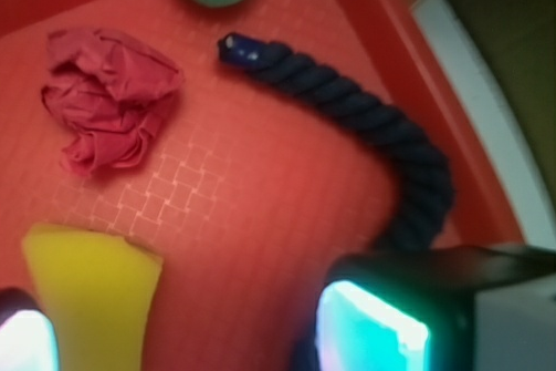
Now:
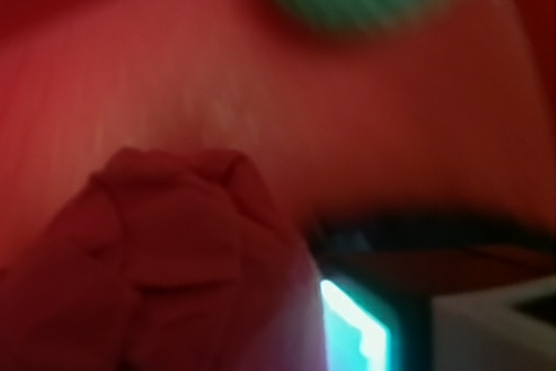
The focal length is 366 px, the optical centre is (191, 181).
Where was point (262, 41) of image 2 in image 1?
[161, 6]
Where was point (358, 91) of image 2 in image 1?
[219, 30]
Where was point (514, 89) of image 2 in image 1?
[322, 26]
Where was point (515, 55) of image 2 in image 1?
[321, 8]
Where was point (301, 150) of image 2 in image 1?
[186, 63]
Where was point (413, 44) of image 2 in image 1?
[251, 5]
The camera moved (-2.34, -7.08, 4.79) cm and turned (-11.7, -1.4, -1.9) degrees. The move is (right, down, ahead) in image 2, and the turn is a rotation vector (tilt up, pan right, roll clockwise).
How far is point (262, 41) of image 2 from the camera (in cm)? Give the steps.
Match in image 1: (161, 6)
Lens distortion: small
Corrected for the turn = (161, 6) rotated by (11.7, 1.4, 1.9) degrees = (175, -98)
Shift in y = -98 - 41 = -139 px
Pixels from centre = -98 - 181 = -279 px
Depth = (focal length · move down - pixels from centre · move ahead) / shift = (366 · (-7.08) - (-279) · 4.79) / (-139) = (-2591.28 - (-1336.41)) / (-139) = -1254.87 / (-139) = 9.0 cm
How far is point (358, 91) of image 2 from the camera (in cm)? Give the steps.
Match in image 1: (219, 30)
Lens distortion: small
Corrected for the turn = (219, 30) rotated by (11.7, 1.4, 1.9) degrees = (239, -66)
Shift in y = -66 - 91 = -157 px
Pixels from centre = -66 - 181 = -247 px
Depth = (focal length · move down - pixels from centre · move ahead) / shift = (366 · (-7.08) - (-247) · 4.79) / (-157) = (-2591.28 - (-1183.13)) / (-157) = -1408.15 / (-157) = 9.0 cm
